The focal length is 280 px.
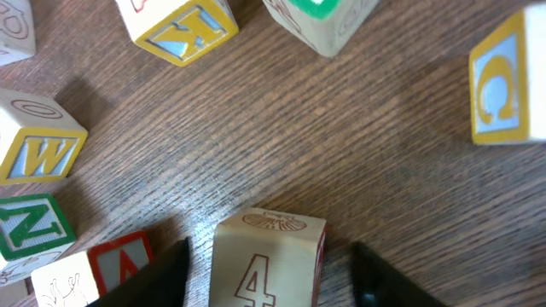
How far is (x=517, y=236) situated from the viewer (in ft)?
0.277

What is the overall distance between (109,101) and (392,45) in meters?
0.123

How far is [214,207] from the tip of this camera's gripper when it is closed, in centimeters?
3.2

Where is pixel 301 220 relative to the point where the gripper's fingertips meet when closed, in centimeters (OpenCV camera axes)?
(1.1, -1.2, 0.0)

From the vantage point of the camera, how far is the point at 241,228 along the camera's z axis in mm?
80

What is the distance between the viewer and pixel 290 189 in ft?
0.342

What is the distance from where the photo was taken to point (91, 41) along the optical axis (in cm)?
13.3

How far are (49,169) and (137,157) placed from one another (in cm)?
4.1

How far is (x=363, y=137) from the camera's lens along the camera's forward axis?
0.097m

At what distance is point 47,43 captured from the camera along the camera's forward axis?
14.1 centimetres

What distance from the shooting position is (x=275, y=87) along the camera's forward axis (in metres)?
0.106

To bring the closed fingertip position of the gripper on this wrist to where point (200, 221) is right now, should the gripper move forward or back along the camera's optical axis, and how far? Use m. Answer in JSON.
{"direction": "forward", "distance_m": 0.020}

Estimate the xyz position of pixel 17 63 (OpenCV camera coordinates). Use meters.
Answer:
(-0.136, -0.048, 0.147)

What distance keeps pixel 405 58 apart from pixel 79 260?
13.3 cm

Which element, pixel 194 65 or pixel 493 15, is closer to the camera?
pixel 493 15

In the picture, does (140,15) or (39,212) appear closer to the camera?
(140,15)

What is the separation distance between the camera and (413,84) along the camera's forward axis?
9.3 centimetres

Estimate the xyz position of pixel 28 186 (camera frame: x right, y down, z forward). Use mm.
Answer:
(-127, 18, 144)

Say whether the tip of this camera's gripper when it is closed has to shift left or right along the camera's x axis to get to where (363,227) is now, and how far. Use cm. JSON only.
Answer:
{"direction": "right", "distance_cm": 3.3}

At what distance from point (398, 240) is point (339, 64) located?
2.55 inches

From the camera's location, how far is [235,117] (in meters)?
0.111

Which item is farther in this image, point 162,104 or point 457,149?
point 162,104

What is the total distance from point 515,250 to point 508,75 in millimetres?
55

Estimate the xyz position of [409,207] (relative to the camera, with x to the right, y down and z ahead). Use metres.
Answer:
(0.047, 0.019, 0.093)

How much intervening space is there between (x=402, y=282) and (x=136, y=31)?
10.8 centimetres
